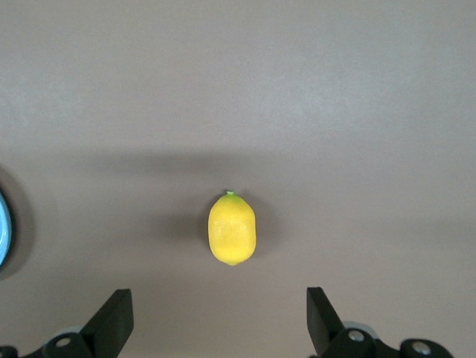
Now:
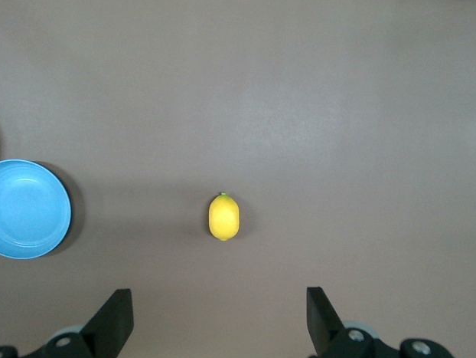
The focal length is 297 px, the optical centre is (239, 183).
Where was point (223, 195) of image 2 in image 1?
[229, 194]
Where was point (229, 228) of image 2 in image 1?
[239, 250]
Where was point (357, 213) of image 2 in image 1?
[442, 217]
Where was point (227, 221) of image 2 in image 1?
[236, 238]
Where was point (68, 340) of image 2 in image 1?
on the gripper
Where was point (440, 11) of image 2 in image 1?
out of view
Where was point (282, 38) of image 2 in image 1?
out of view
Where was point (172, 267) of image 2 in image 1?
[163, 296]
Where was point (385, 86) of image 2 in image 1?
out of view
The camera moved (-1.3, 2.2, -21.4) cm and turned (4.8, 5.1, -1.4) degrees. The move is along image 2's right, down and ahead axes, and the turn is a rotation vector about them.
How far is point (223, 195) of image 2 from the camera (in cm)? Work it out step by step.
In image 1: (229, 194)
Lens distortion: small
Corrected for the turn = (229, 194) rotated by (-4.8, -5.1, 1.4) degrees = (202, 219)
Disparity in y = 219 - 195 = 24 px
Pixels from centre = 219 - 183 = 36 px
Depth = (focal length · move down - pixels from centre · move ahead) / disparity = (297 · 2.2 - 36 · (-21.4)) / 24 = (653.4 - (-770.4)) / 24 = 1423.8 / 24 = 59.3 cm
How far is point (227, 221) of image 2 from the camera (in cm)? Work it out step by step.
In image 1: (236, 238)
Lens distortion: small
Corrected for the turn = (236, 238) rotated by (-4.8, -5.1, 1.4) degrees = (207, 264)
Disparity in y = 264 - 221 = 43 px
Pixels from centre = 264 - 183 = 81 px
Depth = (focal length · move down - pixels from centre · move ahead) / disparity = (297 · 2.2 - 81 · (-21.4)) / 43 = (653.4 - (-1733.4)) / 43 = 2386.8 / 43 = 55.5 cm
